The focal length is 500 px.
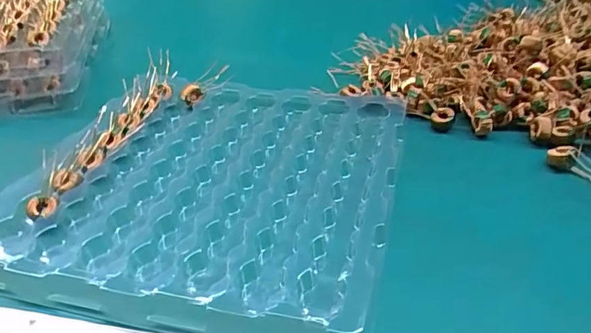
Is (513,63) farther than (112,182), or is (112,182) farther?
(513,63)

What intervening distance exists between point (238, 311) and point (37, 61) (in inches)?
14.62

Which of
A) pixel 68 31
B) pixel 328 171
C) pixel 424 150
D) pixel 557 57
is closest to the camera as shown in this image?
pixel 328 171

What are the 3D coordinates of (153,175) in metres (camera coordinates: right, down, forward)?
(-0.117, 0.007, 0.413)

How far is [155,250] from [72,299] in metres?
0.06

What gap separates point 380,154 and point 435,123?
91mm

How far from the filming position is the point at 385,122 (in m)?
0.46

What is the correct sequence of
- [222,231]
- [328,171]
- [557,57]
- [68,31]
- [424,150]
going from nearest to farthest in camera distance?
[222,231], [328,171], [424,150], [557,57], [68,31]

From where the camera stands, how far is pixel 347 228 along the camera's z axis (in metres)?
0.36

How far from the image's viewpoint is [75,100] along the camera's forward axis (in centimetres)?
52.9

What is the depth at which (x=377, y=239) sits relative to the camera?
1.109ft

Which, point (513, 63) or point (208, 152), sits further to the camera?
point (513, 63)

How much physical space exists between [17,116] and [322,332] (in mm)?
402

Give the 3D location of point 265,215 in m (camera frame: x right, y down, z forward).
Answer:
(-0.021, 0.035, 0.358)

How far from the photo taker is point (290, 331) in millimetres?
283

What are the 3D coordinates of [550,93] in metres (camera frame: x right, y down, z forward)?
(0.237, -0.068, 0.470)

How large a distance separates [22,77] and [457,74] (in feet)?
1.44

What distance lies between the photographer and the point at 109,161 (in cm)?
42.3

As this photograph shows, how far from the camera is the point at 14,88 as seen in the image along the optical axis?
1.702ft

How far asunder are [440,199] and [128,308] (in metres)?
0.24

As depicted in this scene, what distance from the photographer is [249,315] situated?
295 millimetres

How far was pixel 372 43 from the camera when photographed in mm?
586

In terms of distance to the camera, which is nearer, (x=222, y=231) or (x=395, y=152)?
(x=222, y=231)
